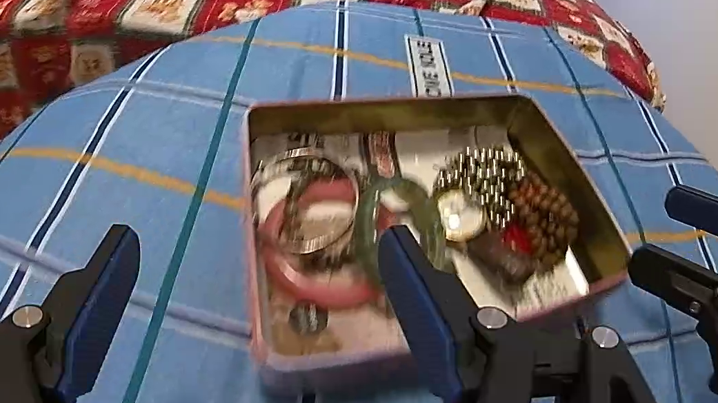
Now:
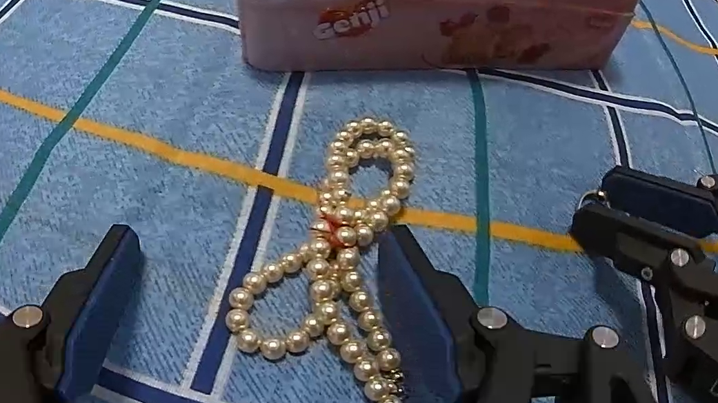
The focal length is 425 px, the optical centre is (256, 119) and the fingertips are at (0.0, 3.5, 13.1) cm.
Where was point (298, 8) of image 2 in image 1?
[314, 362]
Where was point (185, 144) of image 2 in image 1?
out of view
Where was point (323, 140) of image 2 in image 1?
out of view
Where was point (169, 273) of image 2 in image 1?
out of view
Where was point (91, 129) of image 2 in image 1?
out of view
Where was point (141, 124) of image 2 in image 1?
out of view
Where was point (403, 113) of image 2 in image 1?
out of view
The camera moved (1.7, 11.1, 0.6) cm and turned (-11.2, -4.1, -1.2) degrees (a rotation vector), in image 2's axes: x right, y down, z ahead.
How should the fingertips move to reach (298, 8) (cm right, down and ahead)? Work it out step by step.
Match in image 1: (314, 362)
Lens distortion: too large to triangulate
Estimated depth ≈ 15.0 cm
Right of the camera = (x - centre x) · depth / focal length = (298 - 256) · 15.0 / 425 = 1.5 cm
Down from the camera = (y - centre y) · depth / focal length = (8 - 119) · 15.0 / 425 = -3.9 cm
From the fingertips = (right, down, depth) - fingertips = (1.5, -3.9, 15.0) - (0.0, 3.5, 13.1) = (1.5, -7.4, 1.9) cm
Between the fingers? no
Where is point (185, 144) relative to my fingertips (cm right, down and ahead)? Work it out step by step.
Match in image 1: out of view, so can't triangulate
Estimated depth ≈ 14.7 cm
Right of the camera = (x - centre x) · depth / focal length = (185 - 256) · 14.7 / 425 = -2.5 cm
Down from the camera = (y - centre y) · depth / focal length = (144 - 119) · 14.7 / 425 = 0.9 cm
From the fingertips = (right, down, depth) - fingertips = (-2.5, 0.9, 14.7) - (0.0, 3.5, 13.1) = (-2.5, -2.6, 1.6) cm
Between the fingers? no
